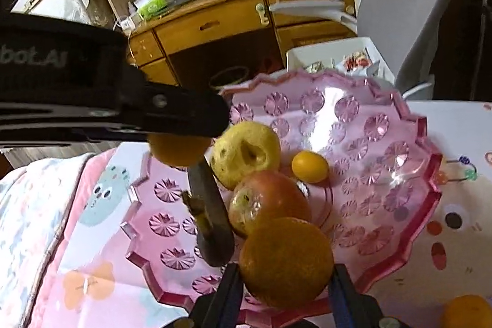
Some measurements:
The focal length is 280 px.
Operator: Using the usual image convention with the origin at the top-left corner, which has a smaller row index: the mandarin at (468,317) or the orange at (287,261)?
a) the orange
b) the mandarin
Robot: a)
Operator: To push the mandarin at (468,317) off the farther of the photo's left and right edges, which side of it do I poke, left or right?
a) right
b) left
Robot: a)
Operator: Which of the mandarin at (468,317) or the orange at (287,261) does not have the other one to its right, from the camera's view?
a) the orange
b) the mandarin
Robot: b)
